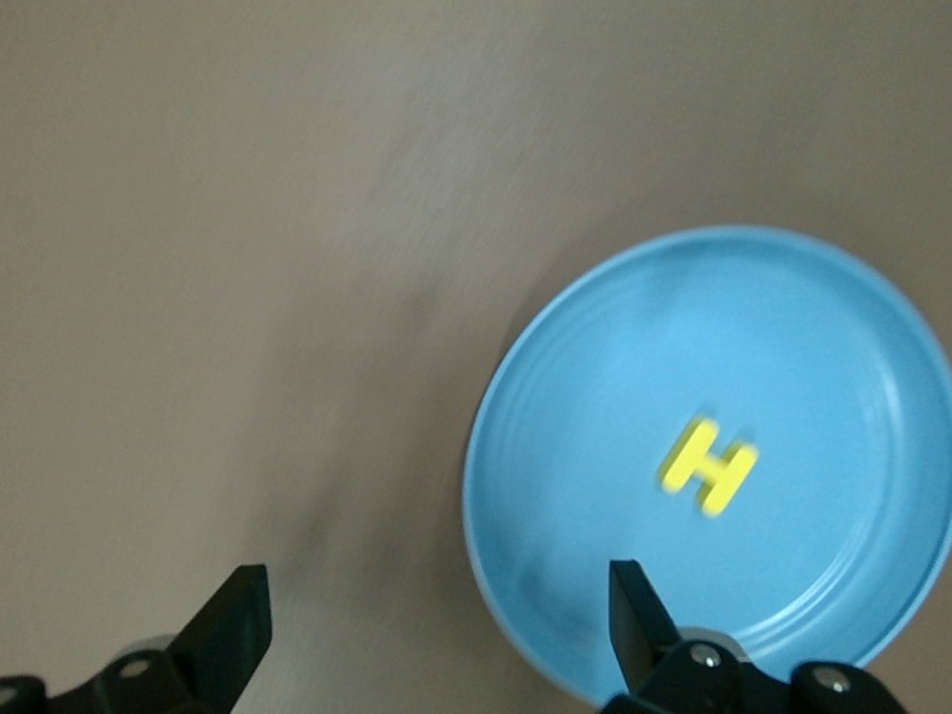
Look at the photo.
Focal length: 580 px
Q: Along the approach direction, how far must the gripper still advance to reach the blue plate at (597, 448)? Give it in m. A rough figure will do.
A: ~0.07m
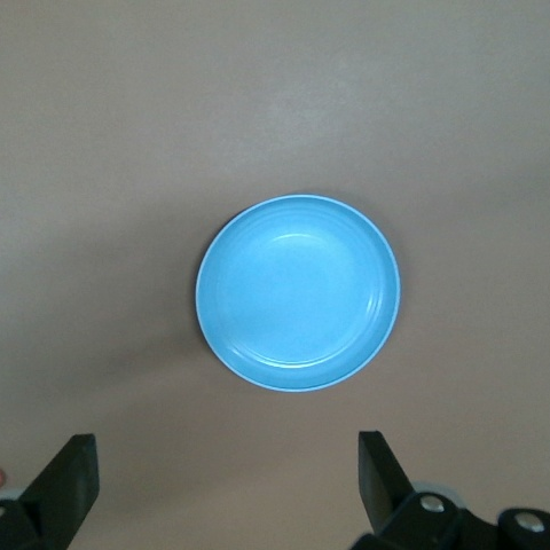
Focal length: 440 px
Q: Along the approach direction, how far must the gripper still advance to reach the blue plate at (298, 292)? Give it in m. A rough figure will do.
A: ~0.29m
